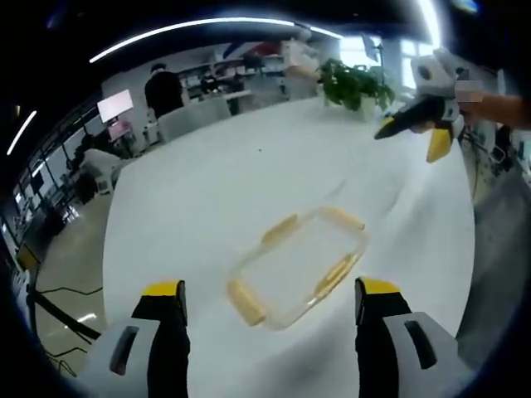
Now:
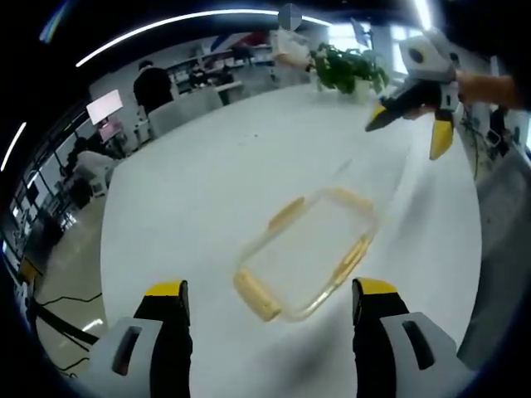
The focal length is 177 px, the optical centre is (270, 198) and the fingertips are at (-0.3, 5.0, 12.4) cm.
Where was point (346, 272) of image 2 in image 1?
[329, 287]
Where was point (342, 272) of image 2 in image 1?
[324, 287]
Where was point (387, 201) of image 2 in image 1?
[378, 220]
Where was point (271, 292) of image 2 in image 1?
[259, 299]
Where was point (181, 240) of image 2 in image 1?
[181, 244]
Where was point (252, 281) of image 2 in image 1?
[243, 289]
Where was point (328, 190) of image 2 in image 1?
[323, 209]
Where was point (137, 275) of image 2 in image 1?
[138, 275]
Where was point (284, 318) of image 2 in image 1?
[269, 325]
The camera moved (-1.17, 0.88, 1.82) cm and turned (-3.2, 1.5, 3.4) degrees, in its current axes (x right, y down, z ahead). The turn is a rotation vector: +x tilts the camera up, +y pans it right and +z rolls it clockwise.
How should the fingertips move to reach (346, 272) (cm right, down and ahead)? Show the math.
Same point in image 1: (329, 287)
Lens distortion: large, but it has little effect on this depth
Without the rotation = (329, 287) rotated by (3.2, -1.5, -3.4) degrees = (327, 271)
Shift in x = 327 - 346 = -19 px
Pixels from centre = 327 - 270 = 57 px
Depth = (focal length * move right - pixels from centre * move ahead) / shift = (177 * (-1.17) - 57 * 1.82) / (-19) = (-207.09 - 103.74) / (-19) = -310.83 / (-19) = 16.4 cm
Right of the camera: about 8.0 cm
Down from the camera: about 7.8 cm
From the fingertips = (right, down, depth) - fingertips = (8.0, 7.8, 16.4) - (-0.3, 5.0, 12.4) = (8.3, 2.8, 4.0) cm
Is that point where the fingertips would close? no
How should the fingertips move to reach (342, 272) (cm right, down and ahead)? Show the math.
Same point in image 1: (324, 287)
Lens distortion: large, but it has little effect on this depth
Without the rotation = (324, 287) rotated by (3.2, -1.5, -3.4) degrees = (322, 271)
Shift in x = 322 - 342 = -20 px
Pixels from centre = 322 - 270 = 52 px
Depth = (focal length * move right - pixels from centre * move ahead) / shift = (177 * (-1.17) - 52 * 1.82) / (-20) = (-207.09 - 94.64) / (-20) = -301.73 / (-20) = 15.1 cm
Right of the camera: about 6.9 cm
Down from the camera: about 7.1 cm
From the fingertips = (right, down, depth) - fingertips = (6.9, 7.1, 15.1) - (-0.3, 5.0, 12.4) = (7.2, 2.1, 2.7) cm
Is that point where the fingertips would close? no
